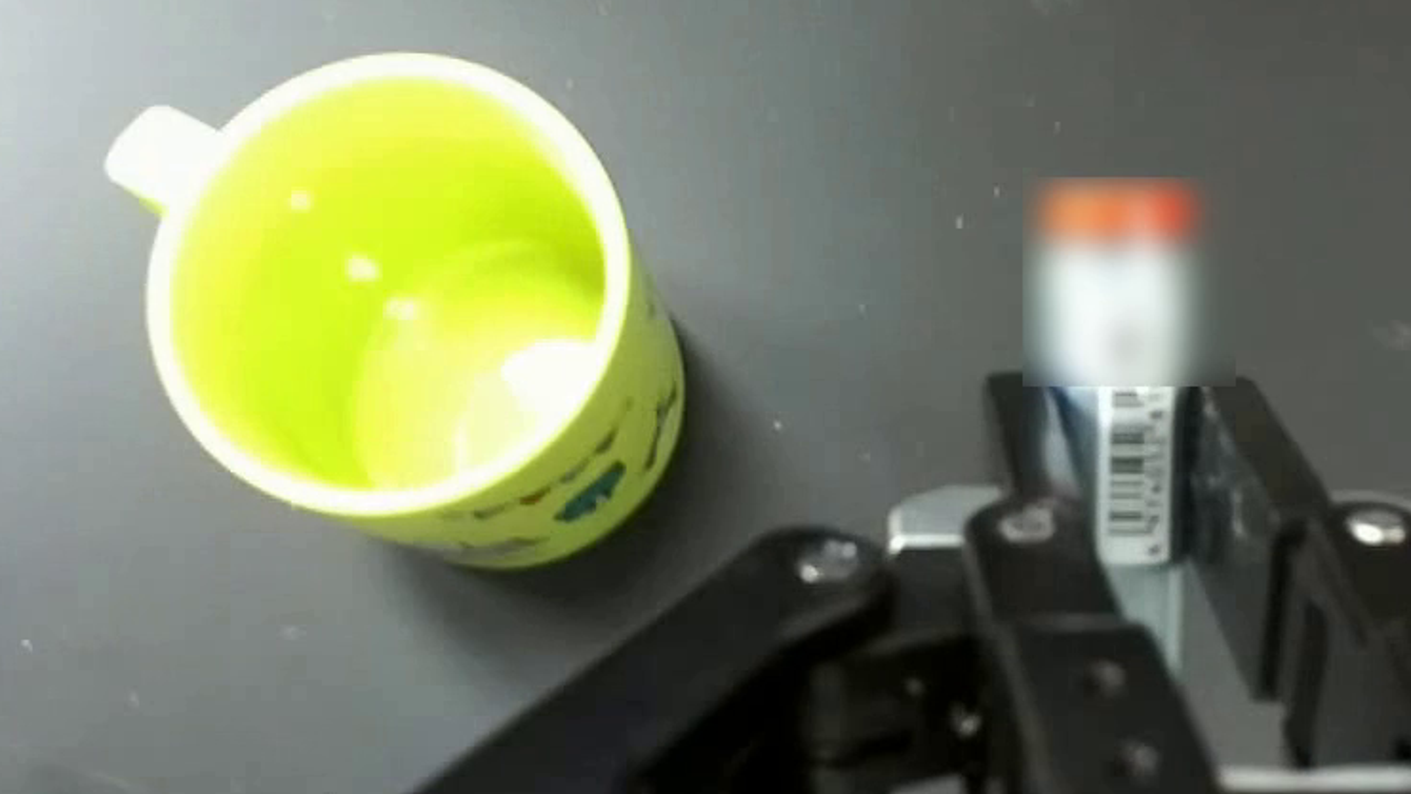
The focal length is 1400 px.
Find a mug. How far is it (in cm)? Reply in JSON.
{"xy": [417, 358], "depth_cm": 33.6}
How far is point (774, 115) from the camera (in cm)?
36.5
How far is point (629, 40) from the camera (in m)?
0.370
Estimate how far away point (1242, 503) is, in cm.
14.6
